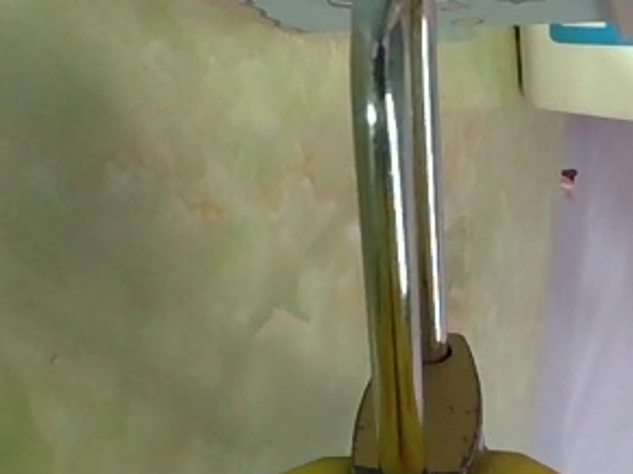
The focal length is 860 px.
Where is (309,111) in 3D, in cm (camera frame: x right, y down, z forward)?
(-0.1, -2.7, 18.2)

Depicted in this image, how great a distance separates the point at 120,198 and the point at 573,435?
563 millimetres

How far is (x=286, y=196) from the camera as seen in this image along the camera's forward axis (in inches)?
6.84

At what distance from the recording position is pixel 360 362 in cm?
22.6

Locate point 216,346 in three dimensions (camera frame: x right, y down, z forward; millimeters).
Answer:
(-17, 19, 152)

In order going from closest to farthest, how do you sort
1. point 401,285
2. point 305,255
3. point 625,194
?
point 401,285 < point 305,255 < point 625,194

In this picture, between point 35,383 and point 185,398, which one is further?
point 185,398

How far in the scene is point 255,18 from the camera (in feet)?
0.502

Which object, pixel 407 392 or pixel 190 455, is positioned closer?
pixel 407 392

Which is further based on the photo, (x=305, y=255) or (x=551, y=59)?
(x=551, y=59)

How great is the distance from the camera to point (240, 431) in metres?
0.164

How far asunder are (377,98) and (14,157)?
5.0 centimetres

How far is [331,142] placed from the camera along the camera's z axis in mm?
194

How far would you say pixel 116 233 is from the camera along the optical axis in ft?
0.402

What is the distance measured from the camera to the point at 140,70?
0.408ft

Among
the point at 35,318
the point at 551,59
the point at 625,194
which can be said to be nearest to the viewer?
the point at 35,318

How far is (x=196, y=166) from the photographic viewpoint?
0.141 meters

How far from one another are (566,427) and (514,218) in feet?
0.827

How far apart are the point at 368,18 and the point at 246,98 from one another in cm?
8.6

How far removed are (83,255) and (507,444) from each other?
0.403 m

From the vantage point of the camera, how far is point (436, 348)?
3.57 inches

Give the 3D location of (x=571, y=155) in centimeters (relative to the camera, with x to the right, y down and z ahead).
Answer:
(21.3, -6.8, 69.5)

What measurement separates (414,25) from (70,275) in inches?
2.43
